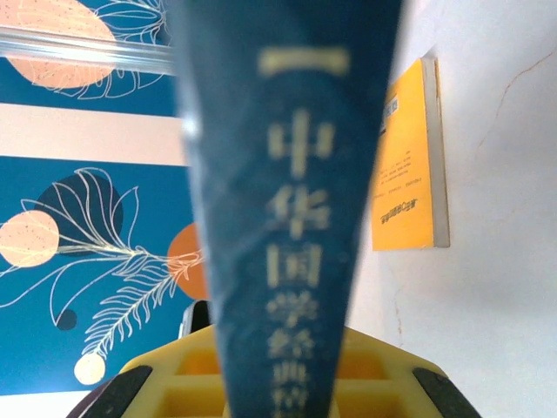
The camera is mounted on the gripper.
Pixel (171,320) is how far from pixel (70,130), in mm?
approx 419 mm
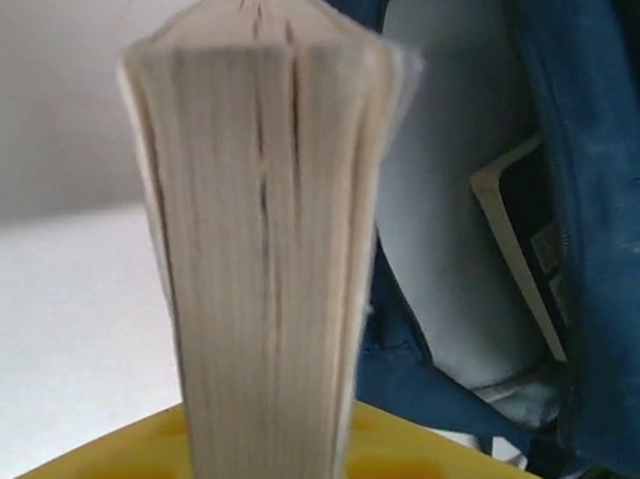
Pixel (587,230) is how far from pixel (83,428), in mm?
approx 222 mm
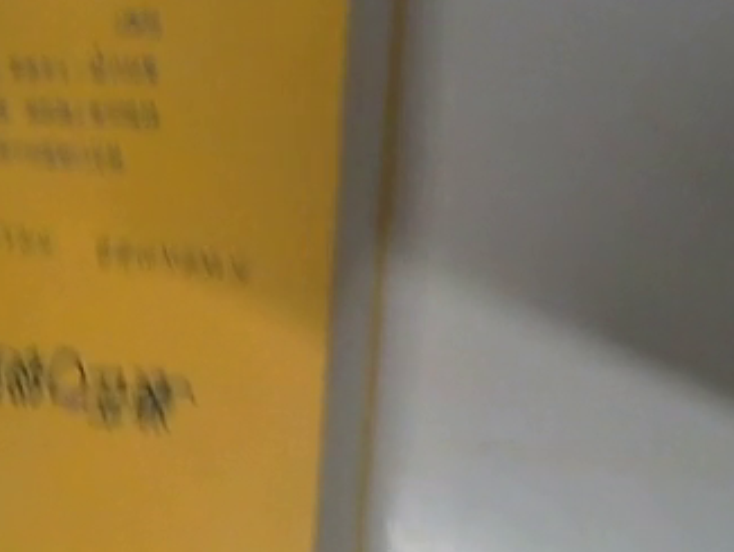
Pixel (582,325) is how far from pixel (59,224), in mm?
approx 89 mm
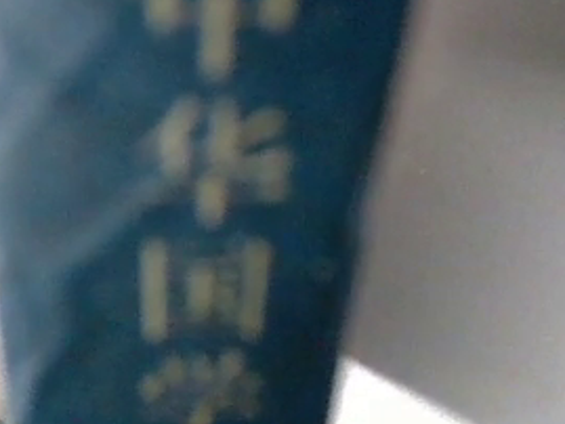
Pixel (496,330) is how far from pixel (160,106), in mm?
approx 138 mm
